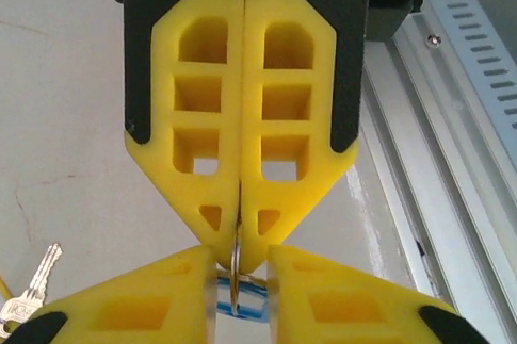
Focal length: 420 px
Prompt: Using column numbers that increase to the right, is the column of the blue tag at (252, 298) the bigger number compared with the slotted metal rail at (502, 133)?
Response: no

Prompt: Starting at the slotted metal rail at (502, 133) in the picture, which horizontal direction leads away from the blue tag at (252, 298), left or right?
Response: right

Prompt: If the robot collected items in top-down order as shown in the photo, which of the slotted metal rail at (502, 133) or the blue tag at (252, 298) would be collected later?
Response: the blue tag

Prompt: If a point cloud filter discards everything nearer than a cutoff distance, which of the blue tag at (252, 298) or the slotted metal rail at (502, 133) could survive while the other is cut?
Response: the slotted metal rail

